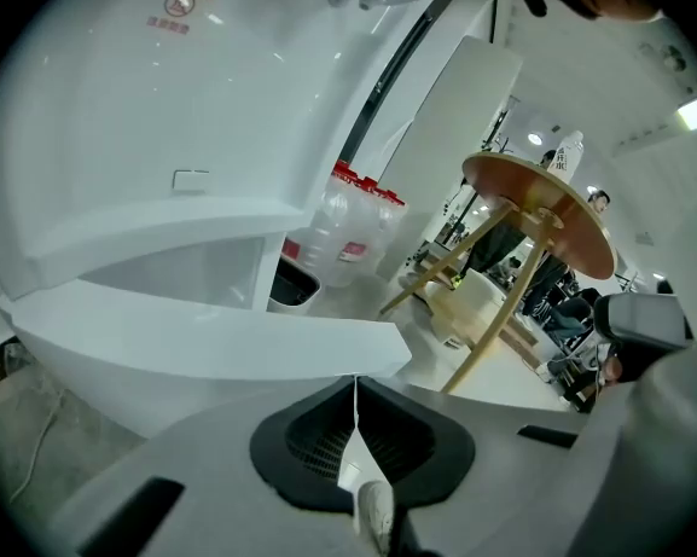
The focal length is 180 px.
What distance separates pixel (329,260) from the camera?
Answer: 638 mm
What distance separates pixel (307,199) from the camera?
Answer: 211 mm
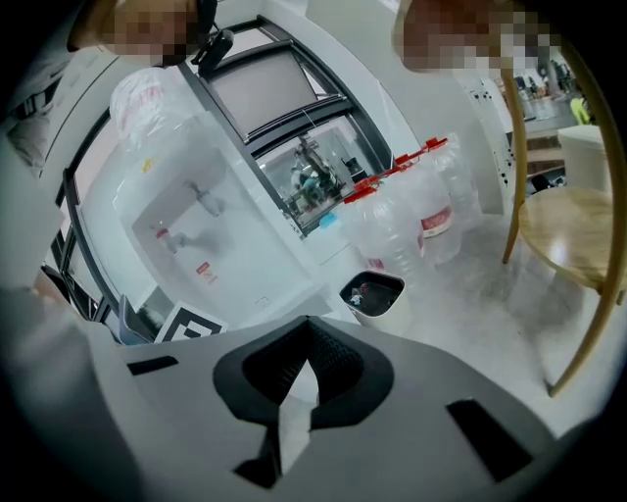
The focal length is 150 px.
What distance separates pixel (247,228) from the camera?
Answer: 276 mm
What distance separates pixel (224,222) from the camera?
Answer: 265 mm
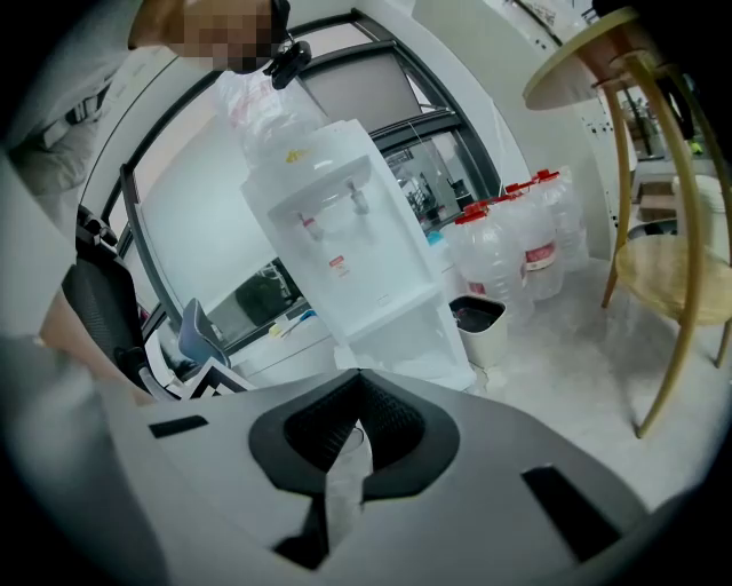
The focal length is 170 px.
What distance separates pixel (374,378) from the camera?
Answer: 94 mm
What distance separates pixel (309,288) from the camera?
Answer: 365 mm
